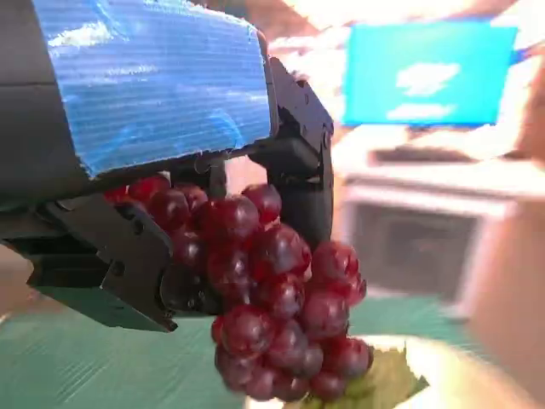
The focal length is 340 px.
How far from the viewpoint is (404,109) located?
1.237 metres

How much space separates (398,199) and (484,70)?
20.28 inches

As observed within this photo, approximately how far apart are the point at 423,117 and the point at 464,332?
98.4 cm

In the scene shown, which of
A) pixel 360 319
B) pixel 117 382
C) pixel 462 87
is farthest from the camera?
pixel 462 87

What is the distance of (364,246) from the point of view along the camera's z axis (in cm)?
145.7

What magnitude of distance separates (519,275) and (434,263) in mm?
304

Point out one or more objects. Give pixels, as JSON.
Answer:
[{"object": "grapes", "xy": [273, 297]}]

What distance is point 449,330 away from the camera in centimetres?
43.7

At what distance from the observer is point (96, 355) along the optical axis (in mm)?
377

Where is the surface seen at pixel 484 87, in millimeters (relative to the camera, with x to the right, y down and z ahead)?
(730, -408, 1130)

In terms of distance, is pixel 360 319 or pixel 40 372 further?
pixel 360 319

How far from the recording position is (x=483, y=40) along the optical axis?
108.7 cm

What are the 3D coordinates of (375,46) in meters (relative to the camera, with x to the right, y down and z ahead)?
(0.378, -0.579, 1.198)

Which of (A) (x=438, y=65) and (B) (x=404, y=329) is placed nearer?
(B) (x=404, y=329)

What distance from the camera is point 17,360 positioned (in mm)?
367

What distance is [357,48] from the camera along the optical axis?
48.10 inches

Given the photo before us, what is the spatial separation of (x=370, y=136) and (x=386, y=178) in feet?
0.794

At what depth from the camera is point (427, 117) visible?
4.002 ft
